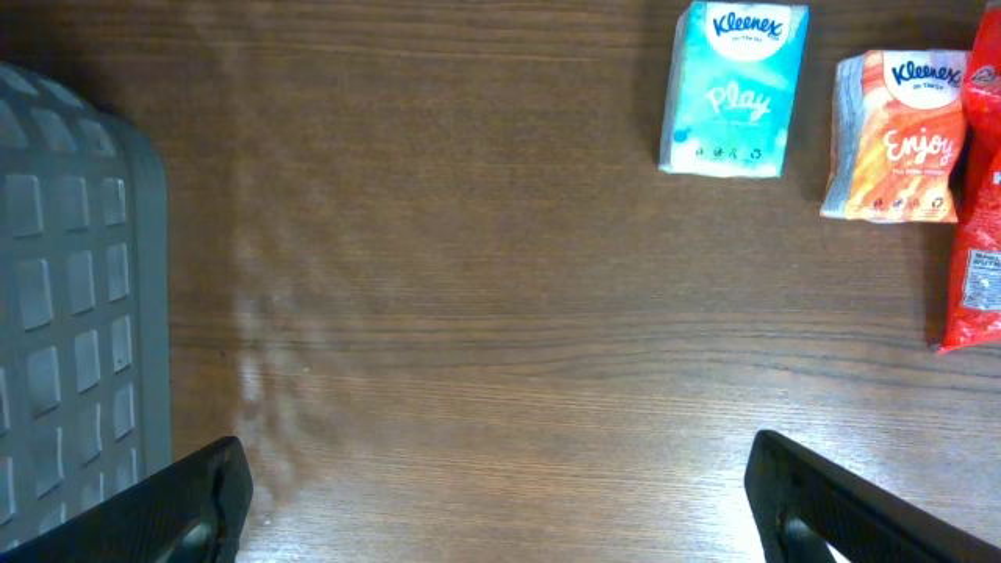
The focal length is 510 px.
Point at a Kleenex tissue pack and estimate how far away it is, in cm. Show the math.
Position in the image: (739, 39)
Opposite edges: (669, 80), (793, 97)
Span in pixels = sqrt((793 - 669)^2 + (97 - 80)^2) = 125 px
Actual span ≈ 5.5 cm
Depth = focal length * actual span / span in pixels = 510 * 5.5 / 125 = 22.4 cm
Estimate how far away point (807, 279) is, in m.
0.270
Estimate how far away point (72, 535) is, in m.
0.061
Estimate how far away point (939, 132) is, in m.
0.223
